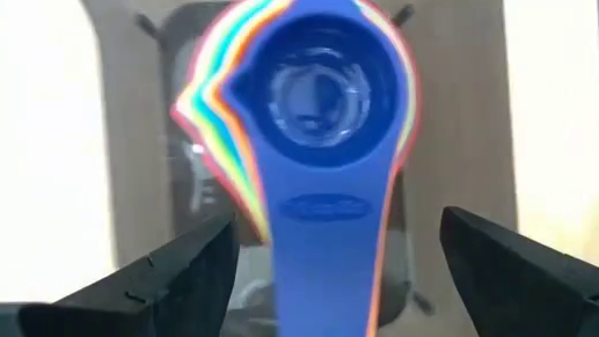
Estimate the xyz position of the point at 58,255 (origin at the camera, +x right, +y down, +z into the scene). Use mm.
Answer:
(-121, 44, 190)

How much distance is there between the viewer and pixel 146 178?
194 millimetres

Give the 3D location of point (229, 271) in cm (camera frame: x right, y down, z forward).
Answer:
(-1.8, 2.7, 9.7)

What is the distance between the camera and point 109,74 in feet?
0.629

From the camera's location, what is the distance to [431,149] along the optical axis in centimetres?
20.7

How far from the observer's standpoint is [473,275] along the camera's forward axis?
0.088 metres

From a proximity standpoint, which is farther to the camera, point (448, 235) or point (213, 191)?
point (213, 191)

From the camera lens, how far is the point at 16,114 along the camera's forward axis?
18.7 cm

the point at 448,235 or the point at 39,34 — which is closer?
the point at 448,235

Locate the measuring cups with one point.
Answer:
[311, 103]

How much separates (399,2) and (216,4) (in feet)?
0.324

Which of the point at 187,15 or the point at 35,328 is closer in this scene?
the point at 35,328

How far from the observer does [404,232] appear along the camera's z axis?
0.205m

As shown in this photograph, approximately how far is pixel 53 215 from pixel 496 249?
199mm

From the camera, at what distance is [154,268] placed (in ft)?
0.231

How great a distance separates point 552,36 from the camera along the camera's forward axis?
0.688ft

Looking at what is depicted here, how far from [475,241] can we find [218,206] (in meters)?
0.138

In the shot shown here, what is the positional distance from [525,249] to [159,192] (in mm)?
168
